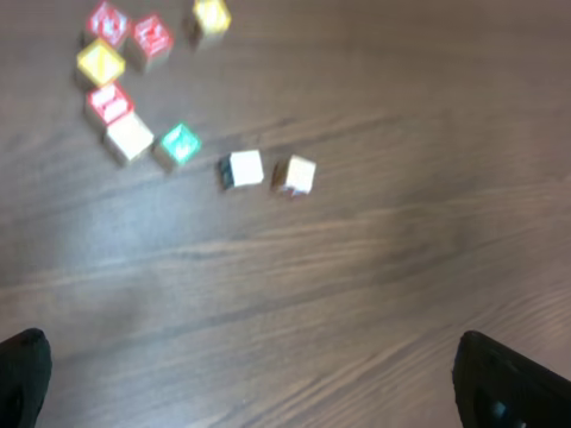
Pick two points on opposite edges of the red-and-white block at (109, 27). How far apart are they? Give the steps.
Physical size ≈ 3.5 cm
Endpoints: (87, 20), (128, 34)
Apparent size = √((128 - 87)² + (34 - 20)²) = 43 px
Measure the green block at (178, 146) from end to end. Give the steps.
Physical size ≈ 3.1 cm
Endpoints: (168, 156), (192, 133)
Apparent size = √((192 - 168)² + (156 - 133)²) = 33 px
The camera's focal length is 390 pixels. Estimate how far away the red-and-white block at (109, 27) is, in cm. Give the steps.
Depth = focal length × physical size / apparent size = 390 × 3.5 / 43 = 31.7 cm
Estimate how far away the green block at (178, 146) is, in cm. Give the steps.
Depth = focal length × physical size / apparent size = 390 × 3.1 / 33 = 36.6 cm
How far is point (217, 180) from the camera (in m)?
0.393
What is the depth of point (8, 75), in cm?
32.7
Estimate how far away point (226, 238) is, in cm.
39.1
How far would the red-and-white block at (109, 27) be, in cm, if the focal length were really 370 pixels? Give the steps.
Depth = focal length × physical size / apparent size = 370 × 3.5 / 43 = 30.1 cm
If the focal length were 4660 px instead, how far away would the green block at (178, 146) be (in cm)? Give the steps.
Depth = focal length × physical size / apparent size = 4660 × 3.1 / 33 = 437.8 cm
